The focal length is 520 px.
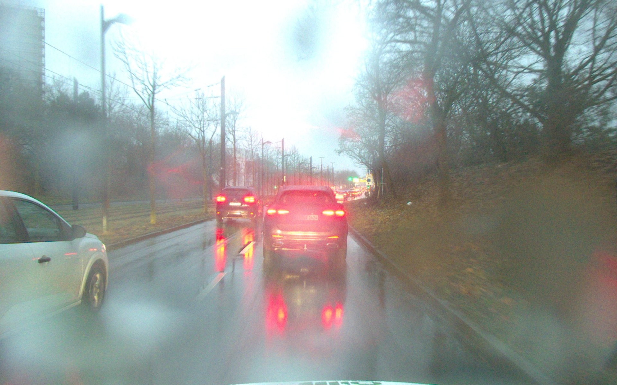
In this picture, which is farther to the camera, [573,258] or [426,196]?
[426,196]

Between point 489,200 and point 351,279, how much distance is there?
495cm

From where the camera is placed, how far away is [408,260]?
10437mm

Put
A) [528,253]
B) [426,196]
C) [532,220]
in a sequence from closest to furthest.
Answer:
1. [528,253]
2. [532,220]
3. [426,196]

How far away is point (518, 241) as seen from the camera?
8807 millimetres

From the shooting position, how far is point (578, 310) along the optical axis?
525 cm

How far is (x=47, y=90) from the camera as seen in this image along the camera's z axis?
96.1ft

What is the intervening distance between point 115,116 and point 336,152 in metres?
33.4

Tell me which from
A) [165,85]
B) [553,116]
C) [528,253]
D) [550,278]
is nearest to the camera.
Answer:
[550,278]

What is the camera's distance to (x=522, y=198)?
37.7 feet

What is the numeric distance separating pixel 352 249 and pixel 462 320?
4.54 metres

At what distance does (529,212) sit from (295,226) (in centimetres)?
461

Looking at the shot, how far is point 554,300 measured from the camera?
5836 mm

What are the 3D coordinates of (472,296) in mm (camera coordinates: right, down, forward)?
(2054, 1321, 6707)

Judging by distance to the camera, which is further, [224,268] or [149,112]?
[149,112]

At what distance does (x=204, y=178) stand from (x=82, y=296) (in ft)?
80.6

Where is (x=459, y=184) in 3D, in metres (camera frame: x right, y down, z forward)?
(5.24, -0.18, 18.58)

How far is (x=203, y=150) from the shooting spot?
29.7 metres

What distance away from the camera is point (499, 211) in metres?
11.5

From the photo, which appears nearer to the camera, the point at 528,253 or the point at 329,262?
the point at 528,253

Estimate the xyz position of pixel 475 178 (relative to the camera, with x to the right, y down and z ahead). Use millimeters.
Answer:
(5579, -350, 17916)

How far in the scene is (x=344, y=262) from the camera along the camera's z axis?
1047 cm

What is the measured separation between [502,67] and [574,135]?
7664 mm
